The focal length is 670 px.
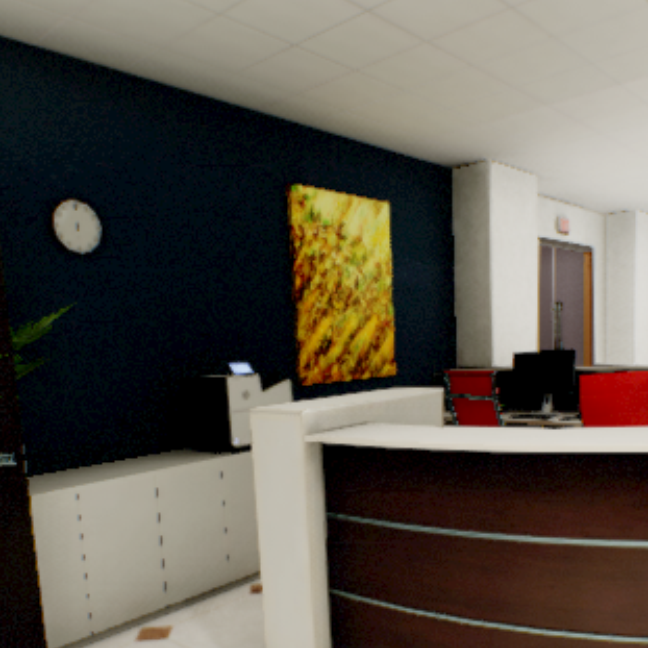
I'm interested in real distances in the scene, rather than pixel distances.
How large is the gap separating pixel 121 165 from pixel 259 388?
1495mm

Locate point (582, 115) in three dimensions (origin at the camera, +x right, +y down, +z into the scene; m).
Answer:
(1.93, -1.49, 5.26)

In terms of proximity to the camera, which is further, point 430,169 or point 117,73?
point 430,169

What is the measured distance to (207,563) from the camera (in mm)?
3648

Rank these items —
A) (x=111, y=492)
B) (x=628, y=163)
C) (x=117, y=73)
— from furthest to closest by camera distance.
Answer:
(x=628, y=163), (x=117, y=73), (x=111, y=492)

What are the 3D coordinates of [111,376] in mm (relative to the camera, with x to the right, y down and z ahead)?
(-1226, 328, 3885)

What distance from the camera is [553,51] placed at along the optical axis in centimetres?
409

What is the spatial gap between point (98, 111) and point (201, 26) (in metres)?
0.81

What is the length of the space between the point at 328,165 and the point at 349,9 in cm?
191

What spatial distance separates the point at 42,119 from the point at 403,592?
10.1ft

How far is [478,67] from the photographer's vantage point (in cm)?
428

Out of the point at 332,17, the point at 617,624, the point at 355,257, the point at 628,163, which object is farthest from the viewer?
the point at 628,163

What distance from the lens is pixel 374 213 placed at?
570cm

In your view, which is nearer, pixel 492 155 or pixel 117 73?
pixel 117 73

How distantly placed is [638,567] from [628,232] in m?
8.57

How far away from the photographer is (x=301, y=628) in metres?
2.20

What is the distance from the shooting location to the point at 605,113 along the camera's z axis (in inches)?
206

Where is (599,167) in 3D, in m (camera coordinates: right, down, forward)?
(2.72, -1.48, 6.88)

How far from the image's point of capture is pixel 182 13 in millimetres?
3481

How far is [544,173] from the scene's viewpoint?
23.1 feet

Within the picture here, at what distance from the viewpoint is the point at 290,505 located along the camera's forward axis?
2.23m

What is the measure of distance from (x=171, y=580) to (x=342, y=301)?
8.61 feet

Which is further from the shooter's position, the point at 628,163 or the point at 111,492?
the point at 628,163
